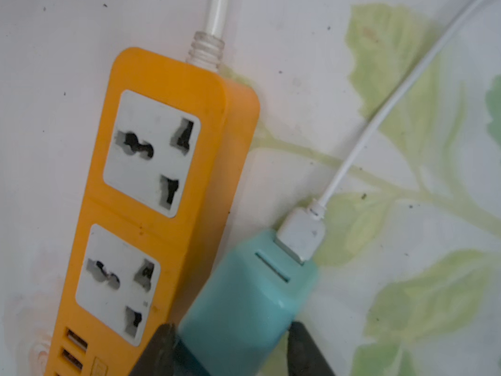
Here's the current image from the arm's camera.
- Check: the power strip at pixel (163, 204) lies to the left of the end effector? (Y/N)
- Y
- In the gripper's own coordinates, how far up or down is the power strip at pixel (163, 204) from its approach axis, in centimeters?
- up 2.6 cm
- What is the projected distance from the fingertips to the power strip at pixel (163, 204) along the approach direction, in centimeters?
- 3.2 cm
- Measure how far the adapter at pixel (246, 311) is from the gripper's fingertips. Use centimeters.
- 1.1 cm
